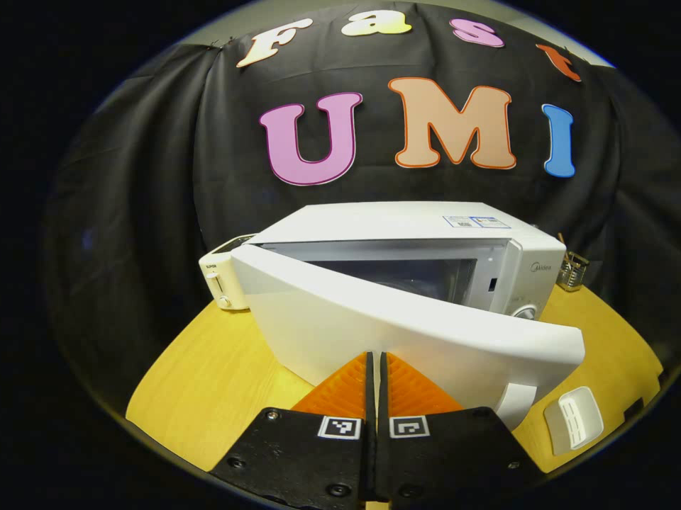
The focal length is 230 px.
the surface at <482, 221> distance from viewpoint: 27.2 centimeters
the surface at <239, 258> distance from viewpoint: 23.4 centimeters
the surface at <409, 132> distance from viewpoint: 48.6 centimeters
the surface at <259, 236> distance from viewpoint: 29.4 centimeters
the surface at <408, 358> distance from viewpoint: 12.9 centimeters
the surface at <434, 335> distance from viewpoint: 11.0 centimeters
